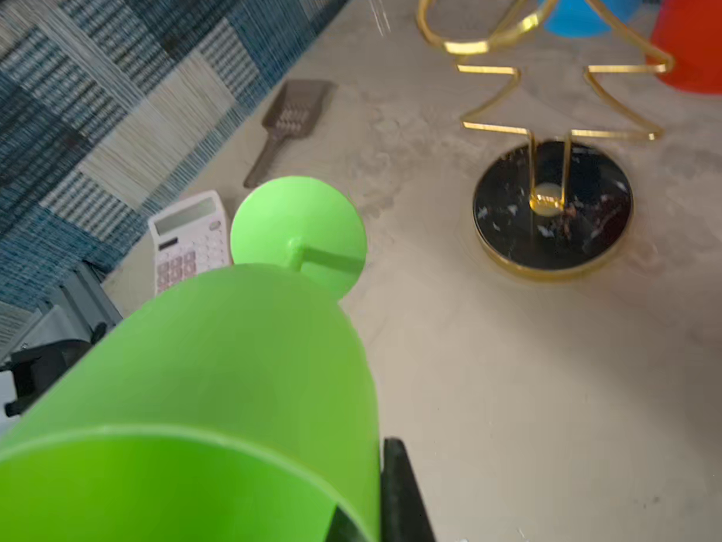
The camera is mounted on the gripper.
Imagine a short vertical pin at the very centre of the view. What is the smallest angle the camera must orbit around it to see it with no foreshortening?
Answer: 57 degrees
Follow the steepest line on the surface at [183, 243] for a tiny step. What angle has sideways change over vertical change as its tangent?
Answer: 81 degrees
